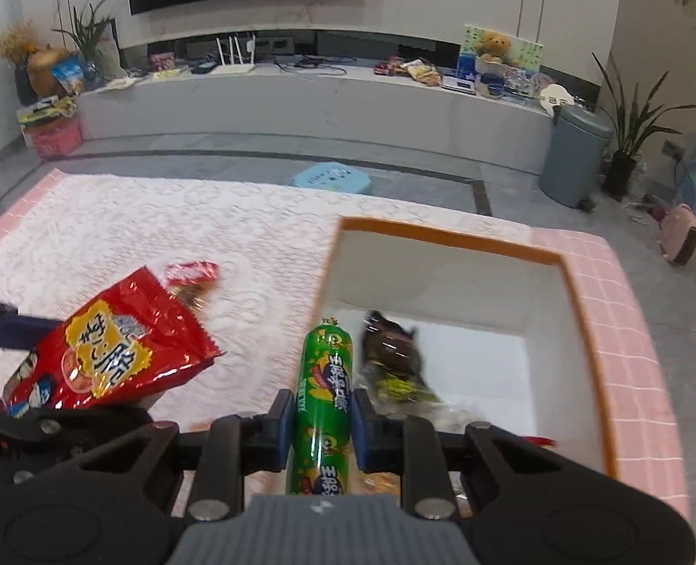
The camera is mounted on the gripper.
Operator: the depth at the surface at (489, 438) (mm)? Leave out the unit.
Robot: 84
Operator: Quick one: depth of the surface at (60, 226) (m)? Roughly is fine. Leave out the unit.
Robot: 0.51
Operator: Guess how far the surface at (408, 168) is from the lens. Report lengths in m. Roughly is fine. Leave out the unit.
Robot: 1.49
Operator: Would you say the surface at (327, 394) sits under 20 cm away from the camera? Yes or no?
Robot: yes
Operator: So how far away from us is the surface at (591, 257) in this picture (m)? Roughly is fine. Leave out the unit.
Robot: 0.52
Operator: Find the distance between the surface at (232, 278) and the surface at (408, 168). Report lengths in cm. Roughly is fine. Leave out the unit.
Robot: 121
